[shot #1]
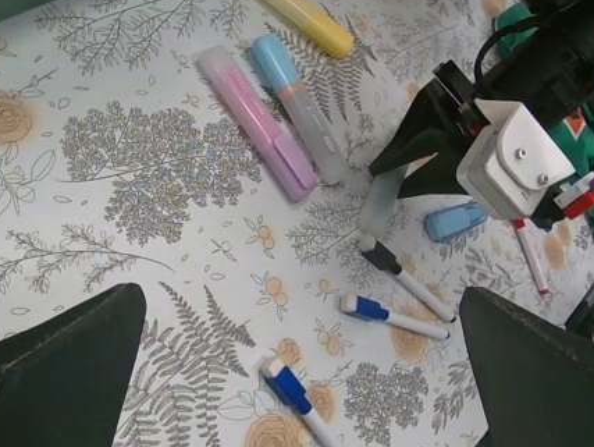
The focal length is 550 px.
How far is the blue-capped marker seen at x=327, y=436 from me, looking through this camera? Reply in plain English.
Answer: Close to 0.340 m.
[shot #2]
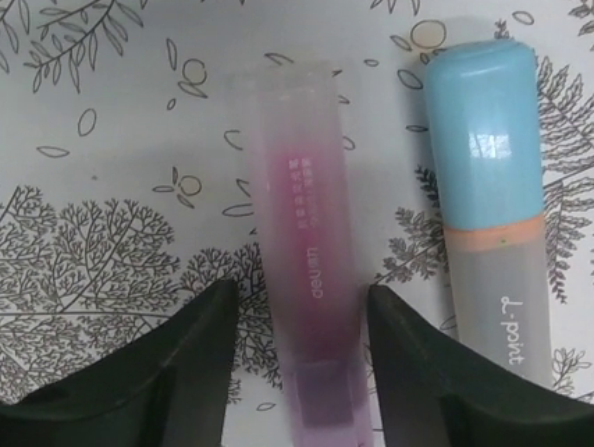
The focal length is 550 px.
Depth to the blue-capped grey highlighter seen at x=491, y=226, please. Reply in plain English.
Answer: Its depth is about 0.125 m.
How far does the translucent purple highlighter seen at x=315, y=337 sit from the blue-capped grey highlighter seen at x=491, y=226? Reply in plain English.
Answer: Looks like 0.052 m.
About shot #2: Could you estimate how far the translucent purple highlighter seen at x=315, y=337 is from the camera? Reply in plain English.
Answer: 0.140 m or so.
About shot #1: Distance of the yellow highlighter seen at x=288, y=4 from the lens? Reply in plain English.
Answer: 0.423 m, roughly.
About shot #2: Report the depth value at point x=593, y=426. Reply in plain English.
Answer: Depth: 0.041 m.
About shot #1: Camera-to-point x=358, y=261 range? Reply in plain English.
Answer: Roughly 0.410 m.
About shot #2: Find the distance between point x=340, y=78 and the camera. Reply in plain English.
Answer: Around 0.131 m.
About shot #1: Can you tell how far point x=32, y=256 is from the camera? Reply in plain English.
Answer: Roughly 0.277 m from the viewpoint.
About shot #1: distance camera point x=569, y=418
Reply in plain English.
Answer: 0.087 m or so.
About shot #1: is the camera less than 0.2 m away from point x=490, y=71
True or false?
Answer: False.
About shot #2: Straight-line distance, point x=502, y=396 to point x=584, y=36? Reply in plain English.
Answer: I get 0.094 m.
